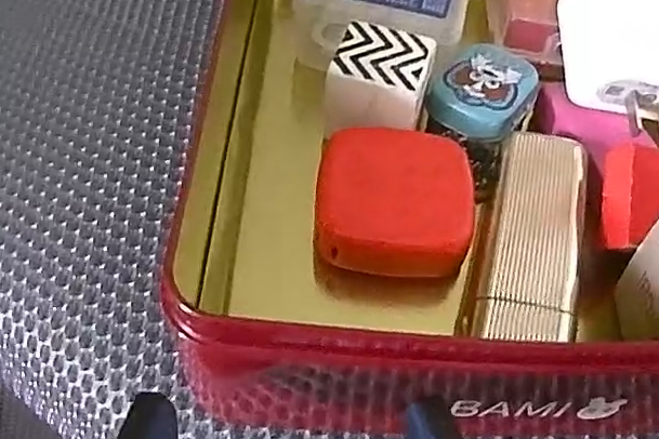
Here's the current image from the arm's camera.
Filling the blank in 'the white charger is to the ___ of the zigzag cube at (380, 69)', which word makes it true, right or left?
A: right
B: left
=> A
After a horizontal flip (left swapped with right), which half of the image would the white charger be in, right or left?
A: left
B: right
=> A
If you covered the right half of this photo with your hand, would most of the ribbed gold case at (527, 242) still be visible?
A: no
B: yes
=> A
